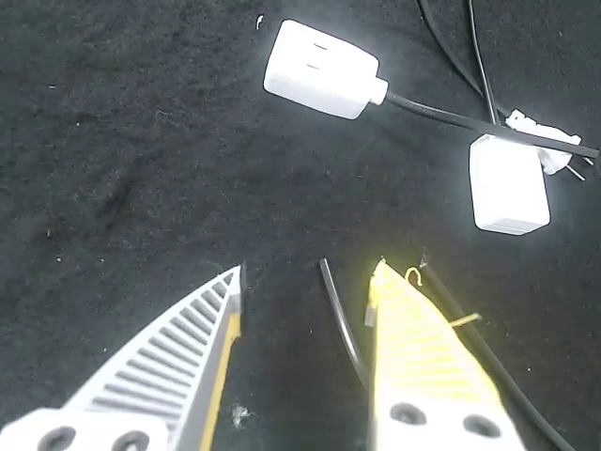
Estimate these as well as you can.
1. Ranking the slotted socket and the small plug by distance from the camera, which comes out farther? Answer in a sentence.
Of the slotted socket and the small plug, the more remote from the camera is the small plug.
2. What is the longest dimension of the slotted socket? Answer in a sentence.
From one end to the other, the slotted socket is roughly 5.7 cm.
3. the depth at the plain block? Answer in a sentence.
The z-distance from the camera to the plain block is 20.3 cm.
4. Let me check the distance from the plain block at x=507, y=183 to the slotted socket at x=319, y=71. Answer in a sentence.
The 3D distance between the plain block and the slotted socket comes to 10.3 cm.
